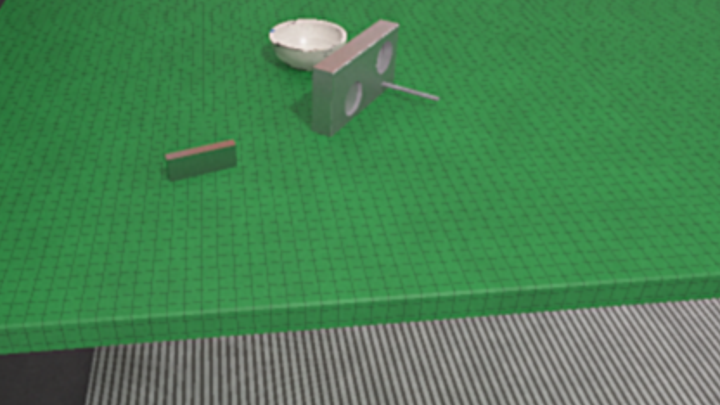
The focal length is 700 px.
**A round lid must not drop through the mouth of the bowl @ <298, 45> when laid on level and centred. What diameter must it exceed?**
8.3 cm

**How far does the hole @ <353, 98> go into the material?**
0.5 cm

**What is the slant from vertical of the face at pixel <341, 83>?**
3 degrees

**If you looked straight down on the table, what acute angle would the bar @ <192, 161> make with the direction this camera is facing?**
60 degrees

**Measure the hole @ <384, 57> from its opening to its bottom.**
0.9 cm

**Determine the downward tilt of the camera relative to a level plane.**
37 degrees

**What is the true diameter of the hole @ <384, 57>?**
3.6 cm

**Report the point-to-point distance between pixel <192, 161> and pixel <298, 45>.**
29.4 cm

